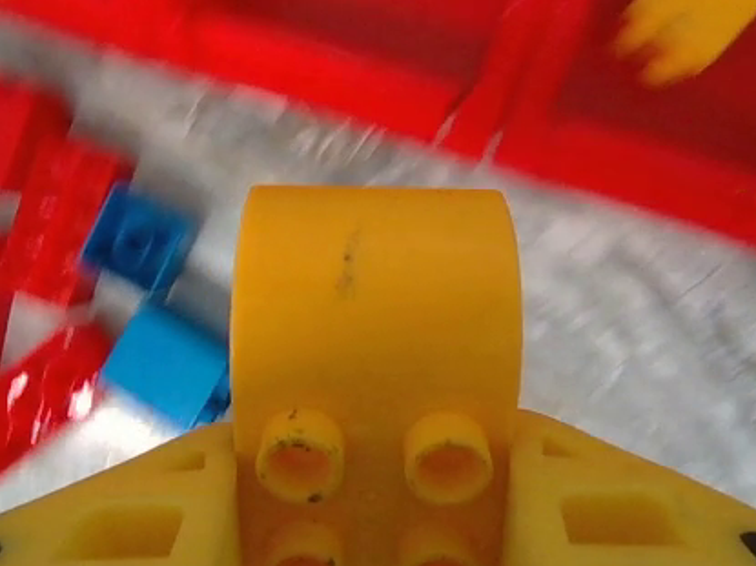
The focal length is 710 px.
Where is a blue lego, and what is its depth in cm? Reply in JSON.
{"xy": [168, 363], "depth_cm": 24.7}
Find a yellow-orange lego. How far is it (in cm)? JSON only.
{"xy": [379, 481], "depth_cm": 8.1}
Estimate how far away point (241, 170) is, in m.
0.279
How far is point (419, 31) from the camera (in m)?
0.269
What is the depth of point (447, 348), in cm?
7.8
